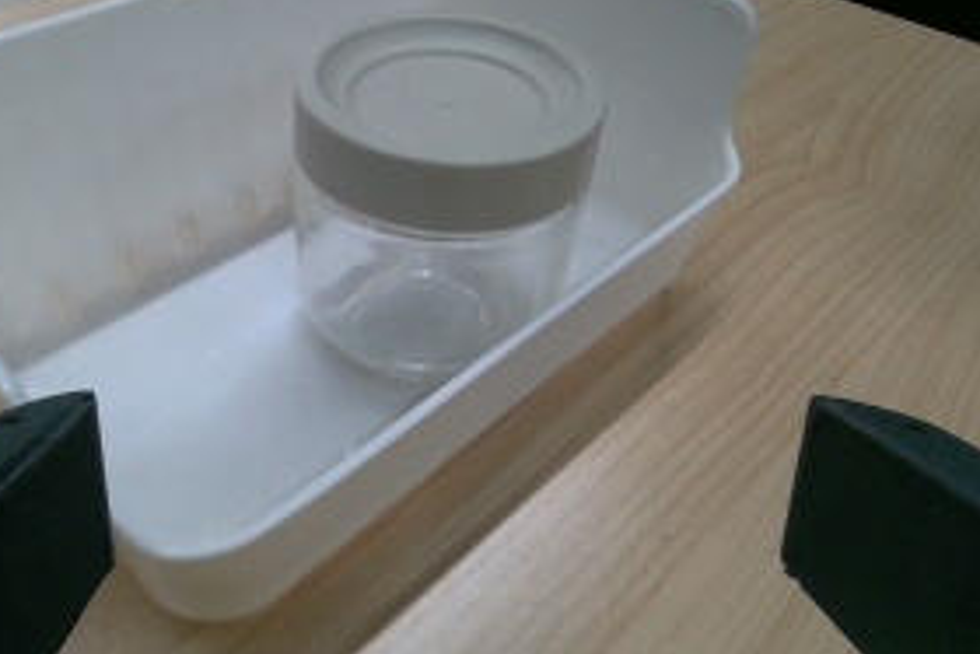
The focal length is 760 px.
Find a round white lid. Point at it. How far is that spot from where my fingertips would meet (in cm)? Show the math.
Where the fingertips would meet: pixel (446, 428), depth ~ 11.4 cm
Round white lid: pixel (449, 106), depth ~ 19.5 cm
Ahead = object depth - fingertip depth = 19.5 - 11.4 = 8.1 cm
Right of the fingertips ~ 0.8 cm
Down from the fingertips ~ -7.7 cm
Straight-line distance = sqrt(ahead**2 + right**2 + down**2) = sqrt(8.1**2 + 0.8**2 + (-7.7)**2) = 11.2 cm
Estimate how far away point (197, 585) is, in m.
0.16
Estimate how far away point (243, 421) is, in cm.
23.1
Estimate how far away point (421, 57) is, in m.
0.21
